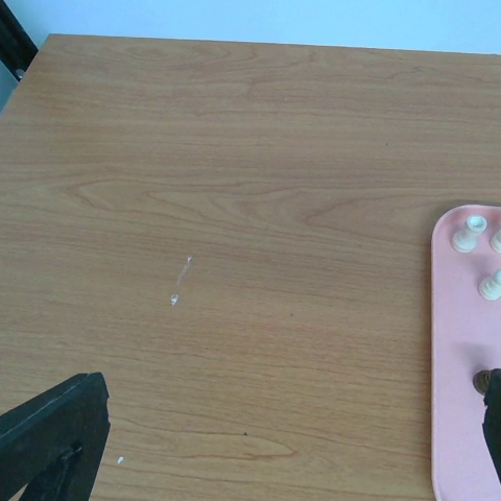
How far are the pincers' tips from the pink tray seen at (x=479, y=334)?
Roughly 21.9 cm.
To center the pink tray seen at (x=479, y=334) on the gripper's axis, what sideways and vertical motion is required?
Right by 12.4 cm, then down by 9.4 cm.
